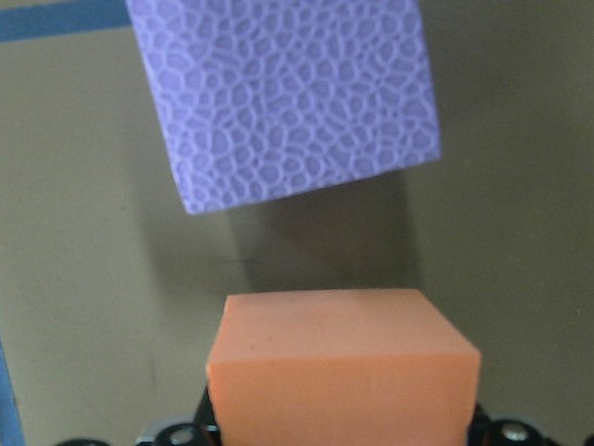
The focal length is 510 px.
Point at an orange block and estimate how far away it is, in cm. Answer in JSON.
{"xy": [343, 389], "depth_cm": 11.6}
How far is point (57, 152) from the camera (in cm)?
17.4
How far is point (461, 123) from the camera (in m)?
0.17
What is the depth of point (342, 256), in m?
0.18
